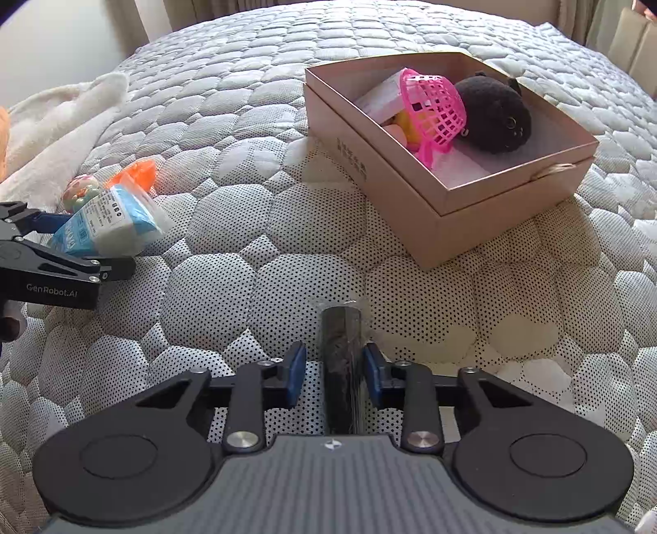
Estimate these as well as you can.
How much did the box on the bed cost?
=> I can't tell the box's price from the photo.
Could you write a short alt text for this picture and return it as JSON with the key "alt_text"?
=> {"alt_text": "A robot gripper holds a dark cylindrical item in clear wrapping above a quilted bed cover, with an open box of toys behind it."}
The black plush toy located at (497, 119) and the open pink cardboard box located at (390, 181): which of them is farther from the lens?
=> The black plush toy
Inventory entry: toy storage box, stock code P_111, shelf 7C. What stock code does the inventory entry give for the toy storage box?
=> P_111
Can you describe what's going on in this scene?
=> A black gripper with two jaws is holding a dark cylinder in clear wrapping over a pale quilted bed cover. Behind it is an open pink box with a few toys inside, including a bright pink one with a grid of holes. On the left, part of another black gripper is next to a blue and white packet.
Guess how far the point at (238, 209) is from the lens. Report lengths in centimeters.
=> 22.7 centimeters
